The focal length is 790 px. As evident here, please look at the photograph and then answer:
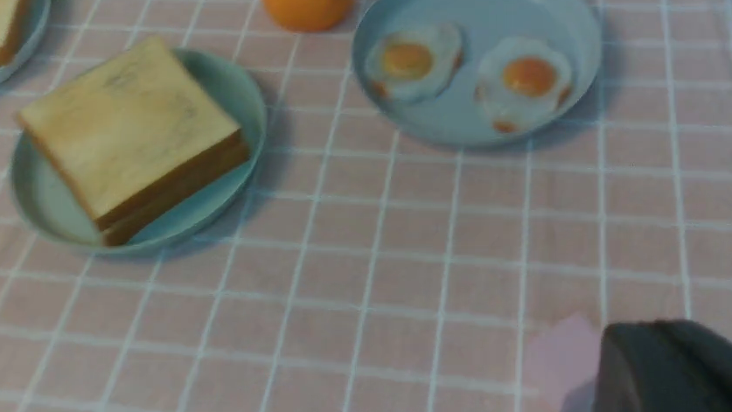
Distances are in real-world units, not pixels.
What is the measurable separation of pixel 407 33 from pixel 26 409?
38.9 cm

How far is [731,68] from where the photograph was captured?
1.947ft

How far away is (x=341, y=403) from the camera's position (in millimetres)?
465

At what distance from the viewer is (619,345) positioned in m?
0.103

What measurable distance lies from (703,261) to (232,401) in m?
0.302

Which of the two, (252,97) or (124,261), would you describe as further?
(252,97)

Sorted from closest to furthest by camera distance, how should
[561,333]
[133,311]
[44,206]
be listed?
[561,333] < [133,311] < [44,206]

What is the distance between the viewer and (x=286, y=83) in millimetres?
629

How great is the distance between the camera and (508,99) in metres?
0.589

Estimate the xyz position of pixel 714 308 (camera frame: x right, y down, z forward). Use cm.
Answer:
(20.7, 6.1, 48.4)

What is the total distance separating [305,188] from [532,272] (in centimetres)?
16.7

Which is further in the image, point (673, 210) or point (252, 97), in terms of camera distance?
point (252, 97)

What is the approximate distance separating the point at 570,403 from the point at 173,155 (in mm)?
298

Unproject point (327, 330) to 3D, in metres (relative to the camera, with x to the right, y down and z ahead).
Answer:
(-0.024, 0.077, 0.494)

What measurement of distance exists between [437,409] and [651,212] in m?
0.196

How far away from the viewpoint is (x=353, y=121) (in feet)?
1.962

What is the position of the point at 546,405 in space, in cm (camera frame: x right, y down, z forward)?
(10.1, 11.2, 45.5)

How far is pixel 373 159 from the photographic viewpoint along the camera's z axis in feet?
1.883

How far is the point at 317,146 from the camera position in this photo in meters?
0.587

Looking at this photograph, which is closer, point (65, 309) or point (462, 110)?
point (65, 309)

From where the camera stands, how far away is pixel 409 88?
603 millimetres

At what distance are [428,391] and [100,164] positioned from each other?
0.869ft

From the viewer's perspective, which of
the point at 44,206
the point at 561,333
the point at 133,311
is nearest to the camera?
the point at 561,333
